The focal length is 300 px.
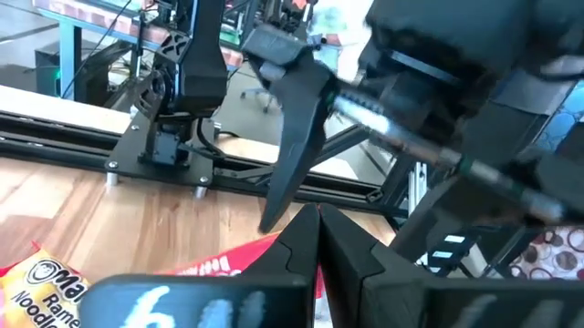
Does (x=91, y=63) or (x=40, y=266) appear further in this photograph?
(x=91, y=63)

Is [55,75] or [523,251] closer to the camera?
[55,75]

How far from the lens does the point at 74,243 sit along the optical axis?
27.6 cm

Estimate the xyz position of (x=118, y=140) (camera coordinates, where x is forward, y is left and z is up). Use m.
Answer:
(0.407, 0.244, 0.036)

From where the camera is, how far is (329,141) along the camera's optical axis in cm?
42.6

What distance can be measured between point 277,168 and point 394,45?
0.080 m

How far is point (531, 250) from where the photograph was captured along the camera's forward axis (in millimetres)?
1805

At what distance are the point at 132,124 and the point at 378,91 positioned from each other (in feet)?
1.360

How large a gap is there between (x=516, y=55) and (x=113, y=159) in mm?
397

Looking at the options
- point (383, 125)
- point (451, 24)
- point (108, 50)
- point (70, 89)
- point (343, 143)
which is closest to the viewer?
point (451, 24)

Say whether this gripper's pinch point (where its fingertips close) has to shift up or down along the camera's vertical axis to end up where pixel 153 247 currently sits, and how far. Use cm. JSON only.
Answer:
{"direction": "down", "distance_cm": 6.4}

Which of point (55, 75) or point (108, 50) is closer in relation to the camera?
point (55, 75)

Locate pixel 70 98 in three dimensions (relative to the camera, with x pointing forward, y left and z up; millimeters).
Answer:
(1321, 1009, 307)

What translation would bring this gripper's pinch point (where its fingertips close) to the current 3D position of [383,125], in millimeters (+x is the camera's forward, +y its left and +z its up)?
(38, -35, 40)

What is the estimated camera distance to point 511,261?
1.905m

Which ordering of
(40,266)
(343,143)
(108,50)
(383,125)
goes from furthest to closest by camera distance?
(108,50) → (343,143) → (40,266) → (383,125)

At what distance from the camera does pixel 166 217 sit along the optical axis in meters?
0.343

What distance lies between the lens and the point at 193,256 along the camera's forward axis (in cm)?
30.9

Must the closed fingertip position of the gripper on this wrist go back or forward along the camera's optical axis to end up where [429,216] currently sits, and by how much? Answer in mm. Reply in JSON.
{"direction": "forward", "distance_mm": 26}

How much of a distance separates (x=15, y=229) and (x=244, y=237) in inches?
8.52

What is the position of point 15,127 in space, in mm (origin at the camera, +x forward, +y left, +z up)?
(369, 350, 50)

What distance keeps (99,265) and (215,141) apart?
0.302 m

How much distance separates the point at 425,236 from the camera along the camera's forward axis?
137 millimetres

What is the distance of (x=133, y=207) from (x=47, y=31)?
166.65 inches

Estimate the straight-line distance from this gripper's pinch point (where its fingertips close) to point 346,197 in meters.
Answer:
0.392

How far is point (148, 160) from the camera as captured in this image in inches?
15.05

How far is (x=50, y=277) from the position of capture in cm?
20.8
